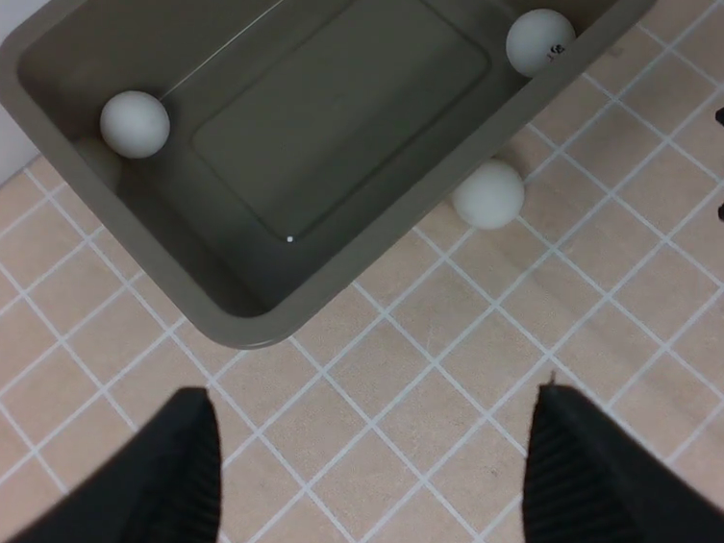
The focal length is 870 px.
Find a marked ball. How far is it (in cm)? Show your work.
Position in the image: (540, 42)
Edge pixels: (511, 64), (561, 14)
Apparent size = √((561 - 511)² + (64 - 14)²) = 71 px
Physical size ≈ 3.8 cm
Depth = focal length × physical size / apparent size = 870 × 3.8 / 71 = 46.6 cm
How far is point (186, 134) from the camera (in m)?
0.53
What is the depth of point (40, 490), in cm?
45.4
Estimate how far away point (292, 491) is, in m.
0.45
